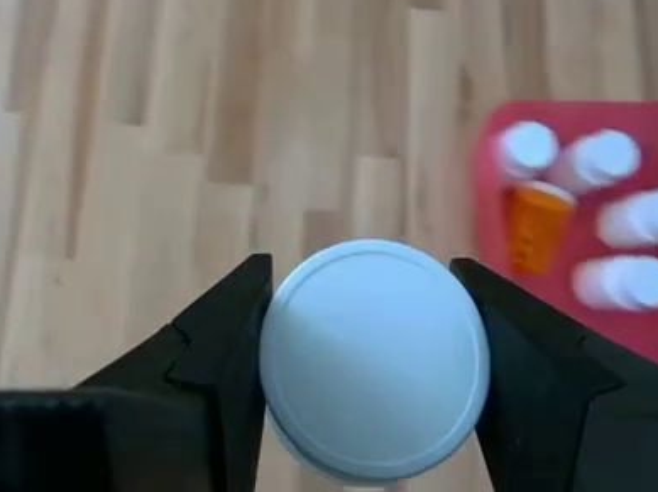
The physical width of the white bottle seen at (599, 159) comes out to 3.9 cm.
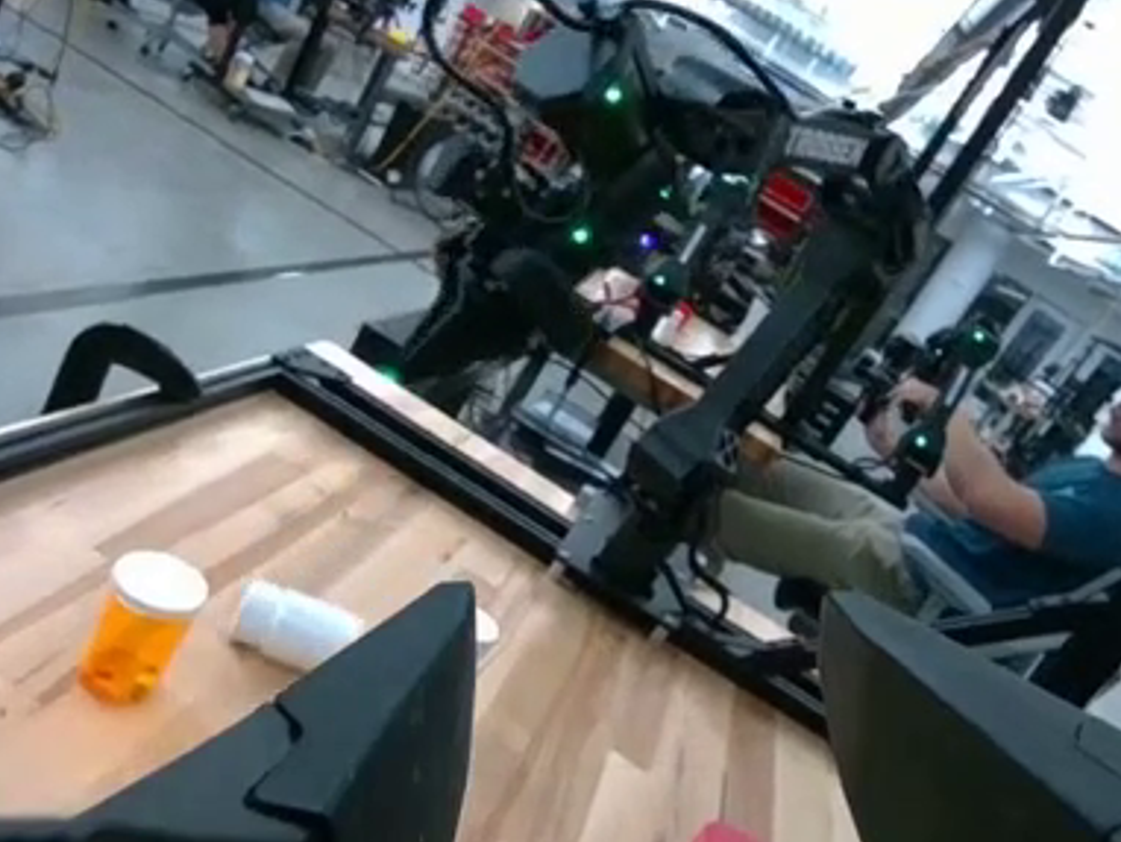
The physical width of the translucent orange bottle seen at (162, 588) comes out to 3.8 cm.
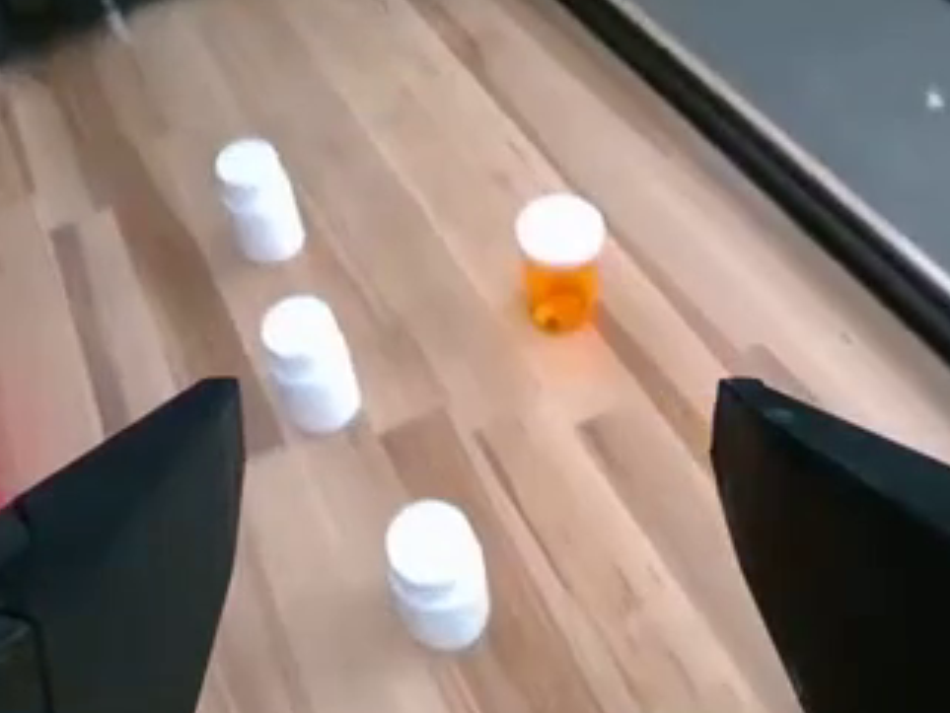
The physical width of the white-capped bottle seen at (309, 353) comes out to 3.9 cm.
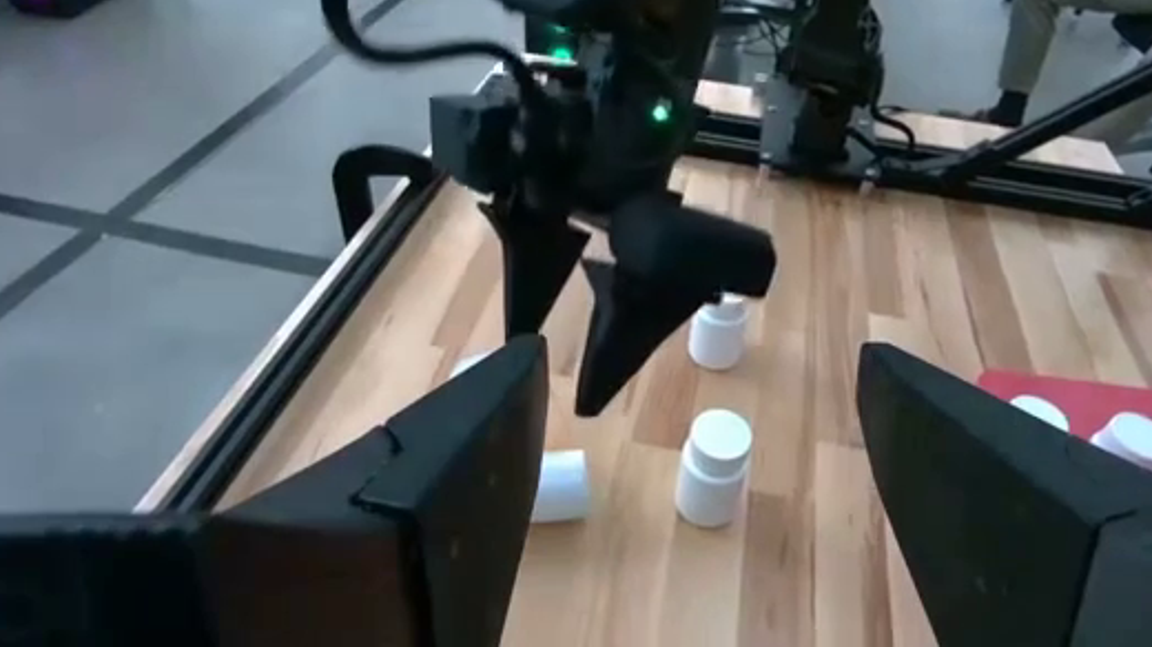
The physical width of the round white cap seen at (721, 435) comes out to 3.6 cm.
